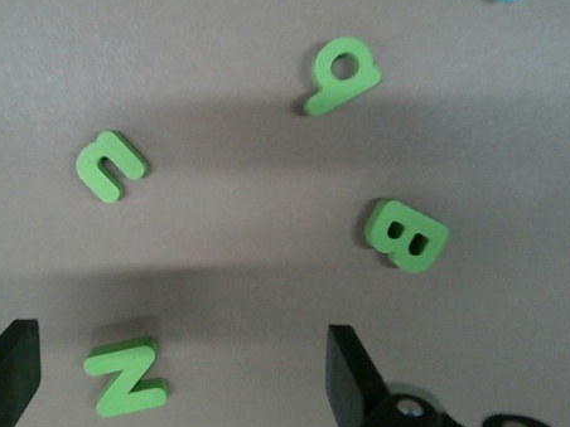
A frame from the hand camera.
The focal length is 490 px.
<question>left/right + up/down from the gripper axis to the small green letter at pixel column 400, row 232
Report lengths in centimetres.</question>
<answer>right by 9.0, then up by 2.8</answer>
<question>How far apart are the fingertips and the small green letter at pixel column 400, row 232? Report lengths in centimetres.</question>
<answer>10.6</answer>
